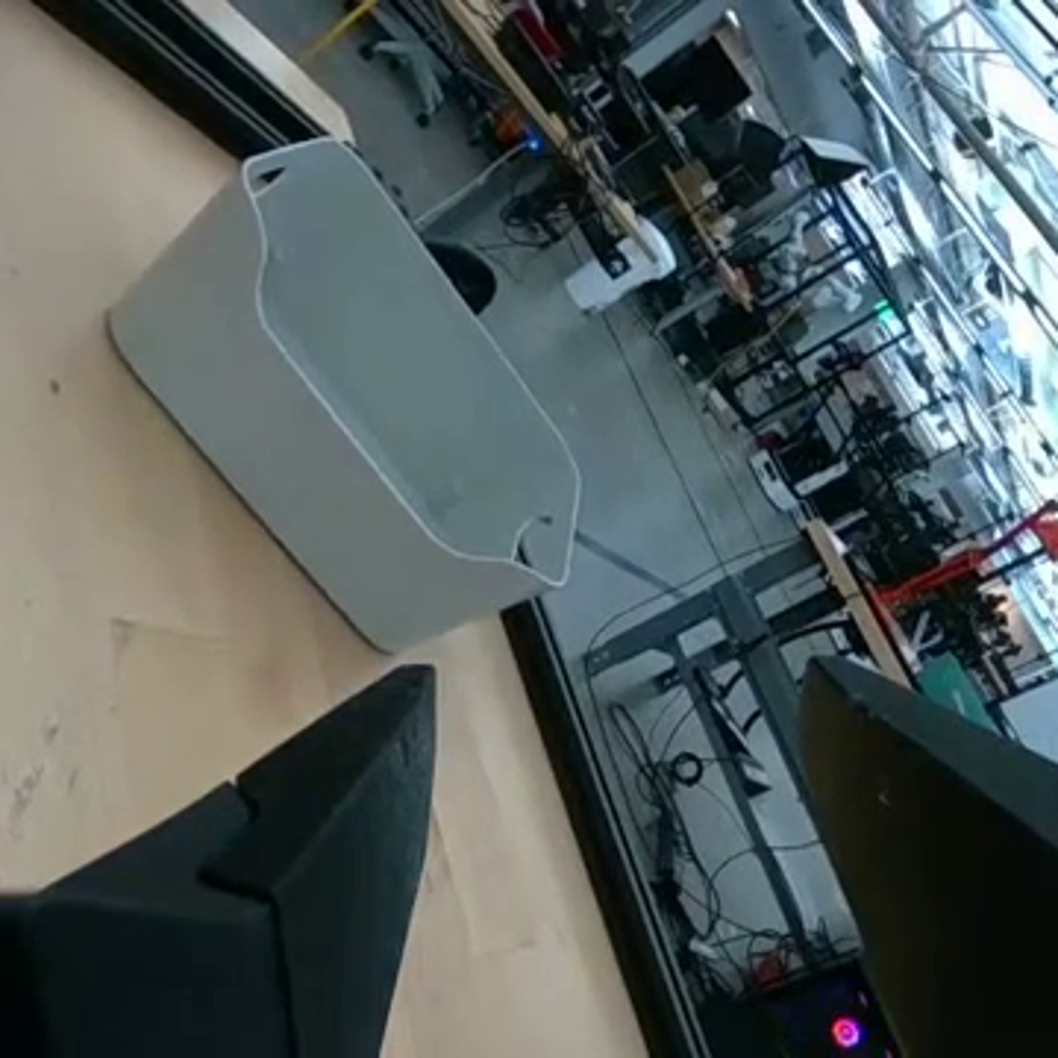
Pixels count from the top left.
In reality, the light grey bin located at x=392, y=495 is 182 mm wide.
The depth at the light grey bin located at x=392, y=495 is 352 mm.
